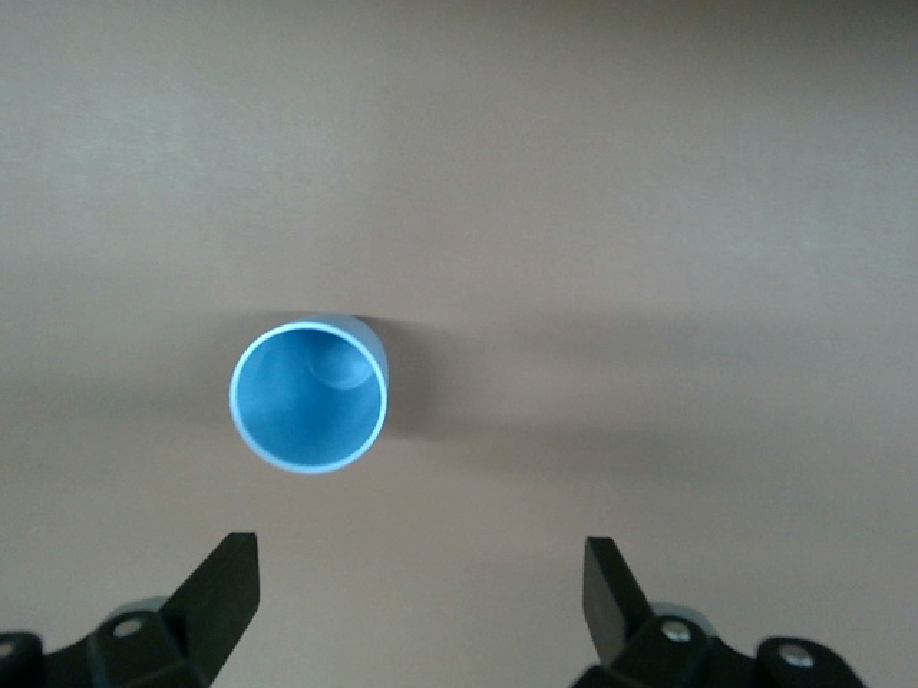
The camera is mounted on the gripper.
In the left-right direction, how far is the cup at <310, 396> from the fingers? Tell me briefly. Looks like 8.6 cm left.
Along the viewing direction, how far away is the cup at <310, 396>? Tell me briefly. Around 36.1 cm.
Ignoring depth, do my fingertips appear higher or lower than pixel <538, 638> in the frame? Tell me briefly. The fingertips are higher in the frame.
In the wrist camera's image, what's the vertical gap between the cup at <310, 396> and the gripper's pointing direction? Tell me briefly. A correction of 0.4 cm up.
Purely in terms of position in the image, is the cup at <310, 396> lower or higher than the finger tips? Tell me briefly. In the image, the cup at <310, 396> appears higher than the finger tips.
